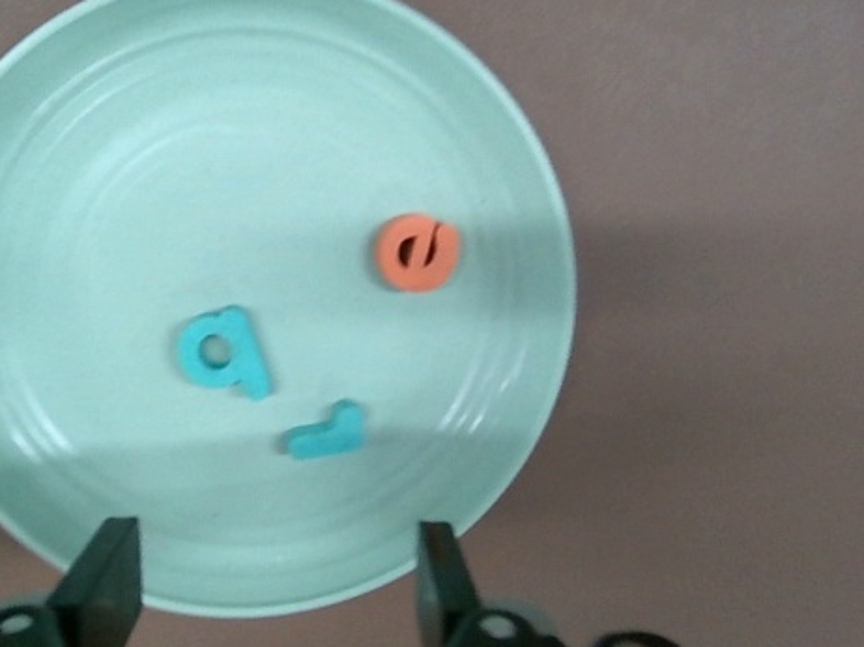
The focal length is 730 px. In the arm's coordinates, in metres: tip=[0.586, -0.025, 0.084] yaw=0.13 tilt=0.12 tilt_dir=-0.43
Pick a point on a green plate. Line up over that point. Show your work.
Green plate: at (62, 176)
Spot straight below the gripper: (271, 426)
Offset right in the image ≈ -0.061 m
Offset up in the image ≈ 0.085 m
Image right, in the arm's axes = (cos(yaw), sin(yaw)) = (cos(0.13), sin(0.13)) = (0.992, 0.130)
Image up, in the arm's axes = (-sin(yaw), cos(yaw)) = (-0.130, 0.992)
Move = offset right * image right + offset up * image up = -0.061 * (0.992, 0.130) + 0.085 * (-0.130, 0.992) = (-0.072, 0.076) m
New position = tip + move = (0.586, -0.025) + (-0.072, 0.076) = (0.514, 0.051) m
Length of the move = sqrt((-0.072)^2 + 0.076^2) = 0.105 m
Lined up already (within 0.02 m)? 0.105 >= 0.02, so no
